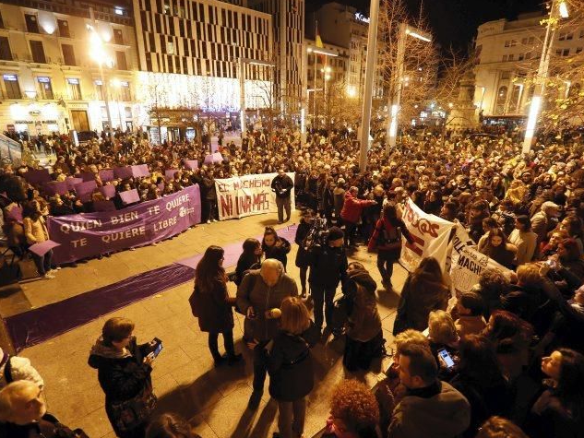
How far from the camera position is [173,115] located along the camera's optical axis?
166 ft

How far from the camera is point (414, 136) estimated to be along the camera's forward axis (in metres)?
40.0

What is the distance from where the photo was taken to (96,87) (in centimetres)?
4345

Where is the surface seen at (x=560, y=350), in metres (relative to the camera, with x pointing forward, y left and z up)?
(2.43, -1.90, -0.93)

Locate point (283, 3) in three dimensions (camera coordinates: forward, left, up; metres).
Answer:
(66.49, 1.61, 42.58)

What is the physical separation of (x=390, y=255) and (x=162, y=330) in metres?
4.23

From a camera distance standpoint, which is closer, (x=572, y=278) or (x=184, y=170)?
(x=572, y=278)

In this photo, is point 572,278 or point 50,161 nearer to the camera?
point 572,278

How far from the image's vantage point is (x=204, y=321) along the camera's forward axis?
14.2ft

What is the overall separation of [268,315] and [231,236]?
6669 mm

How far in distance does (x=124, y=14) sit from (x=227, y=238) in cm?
5201

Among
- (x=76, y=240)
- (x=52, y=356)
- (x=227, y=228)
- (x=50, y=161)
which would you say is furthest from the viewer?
(x=50, y=161)

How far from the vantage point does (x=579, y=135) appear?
2831cm

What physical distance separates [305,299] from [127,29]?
5474cm

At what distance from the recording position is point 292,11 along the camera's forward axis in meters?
69.4

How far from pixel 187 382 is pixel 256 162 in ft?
44.2

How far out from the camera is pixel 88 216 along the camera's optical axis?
321 inches

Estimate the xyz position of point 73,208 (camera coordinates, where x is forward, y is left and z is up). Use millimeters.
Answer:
(8858, 5691, 267)

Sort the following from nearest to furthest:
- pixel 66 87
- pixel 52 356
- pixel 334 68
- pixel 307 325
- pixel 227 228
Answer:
pixel 307 325, pixel 52 356, pixel 227 228, pixel 66 87, pixel 334 68

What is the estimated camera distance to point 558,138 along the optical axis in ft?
85.8

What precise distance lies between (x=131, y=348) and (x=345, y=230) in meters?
6.57

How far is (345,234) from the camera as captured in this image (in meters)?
8.90

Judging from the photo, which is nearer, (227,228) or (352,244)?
(352,244)
